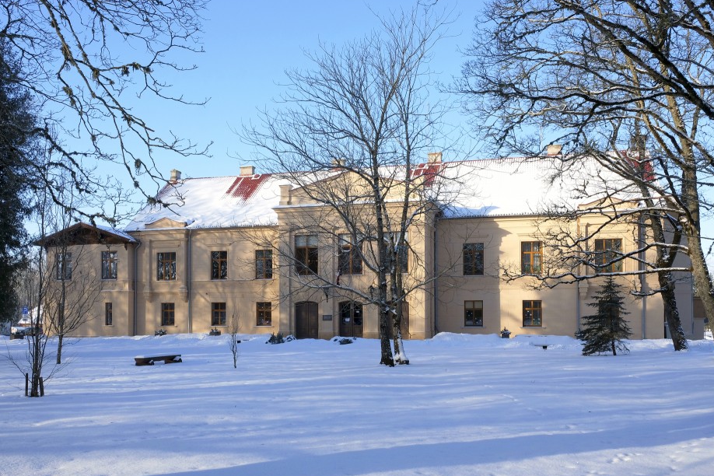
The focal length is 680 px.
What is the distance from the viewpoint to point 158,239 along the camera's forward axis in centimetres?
4156

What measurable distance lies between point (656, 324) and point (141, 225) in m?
30.0

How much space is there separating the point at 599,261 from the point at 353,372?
1494cm

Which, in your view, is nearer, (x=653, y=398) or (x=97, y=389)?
(x=653, y=398)

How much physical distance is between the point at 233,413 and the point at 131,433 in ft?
6.98

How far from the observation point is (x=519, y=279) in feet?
121

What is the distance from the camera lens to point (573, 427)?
33.0 ft

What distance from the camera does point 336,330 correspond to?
124 ft

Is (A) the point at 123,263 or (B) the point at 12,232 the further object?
(A) the point at 123,263

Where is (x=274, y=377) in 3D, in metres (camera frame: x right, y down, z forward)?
(-2.17, 3.66, 17.87)

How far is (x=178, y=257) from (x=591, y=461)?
3626 centimetres

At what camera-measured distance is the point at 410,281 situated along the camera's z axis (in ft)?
116

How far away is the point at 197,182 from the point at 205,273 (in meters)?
8.67

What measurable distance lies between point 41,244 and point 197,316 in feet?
75.2

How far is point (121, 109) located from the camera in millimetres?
7300

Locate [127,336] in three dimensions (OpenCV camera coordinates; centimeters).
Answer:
(-1379, 592, 4091)

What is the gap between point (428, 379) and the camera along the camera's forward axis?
16790mm

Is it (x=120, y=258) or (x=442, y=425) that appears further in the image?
(x=120, y=258)

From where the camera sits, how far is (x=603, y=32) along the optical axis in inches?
329

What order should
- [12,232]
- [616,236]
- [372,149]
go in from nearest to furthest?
[372,149]
[12,232]
[616,236]

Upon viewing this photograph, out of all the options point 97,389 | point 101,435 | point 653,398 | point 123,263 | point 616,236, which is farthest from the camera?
point 123,263

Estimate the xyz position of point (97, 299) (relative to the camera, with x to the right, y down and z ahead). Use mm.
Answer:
(-15504, 3695, 40607)

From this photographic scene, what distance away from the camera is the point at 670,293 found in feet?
82.6
